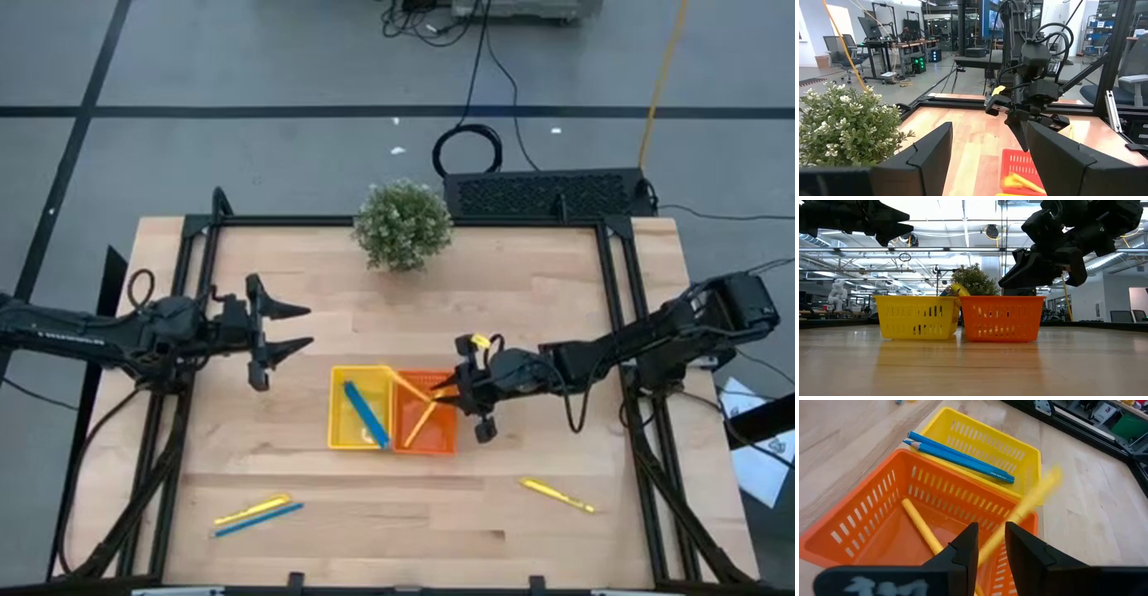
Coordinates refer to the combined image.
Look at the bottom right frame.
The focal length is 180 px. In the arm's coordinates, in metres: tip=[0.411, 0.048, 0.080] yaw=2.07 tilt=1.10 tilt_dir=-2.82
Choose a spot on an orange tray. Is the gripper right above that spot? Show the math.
Orange tray: pixel (865, 509)
Where the gripper would land: (956, 572)
Error right in the image ≈ -0.087 m
Error up in the image ≈ 0.028 m
Image right, in the arm's axes = (cos(yaw), sin(yaw)) = (cos(2.07), sin(2.07)) = (-0.479, 0.878)
Image up, in the arm's axes = (-sin(yaw), cos(yaw)) = (-0.878, -0.479)
Move = error right × image right + error up × image up = -0.087 × (-0.479, 0.878) + 0.028 × (-0.878, -0.479) = (0.017, -0.090) m
Goal = tip + move = (0.411, 0.048) + (0.017, -0.090) = (0.428, -0.042) m
Length of the move = √(0.017² + (-0.090)²) = 0.092 m
Lined up (within 0.02 m)? 0.092 ≥ 0.02, so no
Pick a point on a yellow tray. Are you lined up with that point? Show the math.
Yellow tray: pixel (979, 437)
Where the gripper would land: (956, 572)
Error right in the image ≈ 0.009 m
Error up in the image ≈ 0.178 m
Image right, in the arm's axes = (cos(yaw), sin(yaw)) = (cos(2.07), sin(2.07)) = (-0.479, 0.878)
Image up, in the arm's axes = (-sin(yaw), cos(yaw)) = (-0.878, -0.479)
Move = error right × image right + error up × image up = 0.009 × (-0.479, 0.878) + 0.178 × (-0.878, -0.479) = (-0.161, -0.077) m
Goal = tip + move = (0.411, 0.048) + (-0.161, -0.077) = (0.250, -0.029) m
Length of the move = √((-0.161)² + (-0.077)²) = 0.178 m
Lined up (within 0.02 m)? 0.178 ≥ 0.02, so no
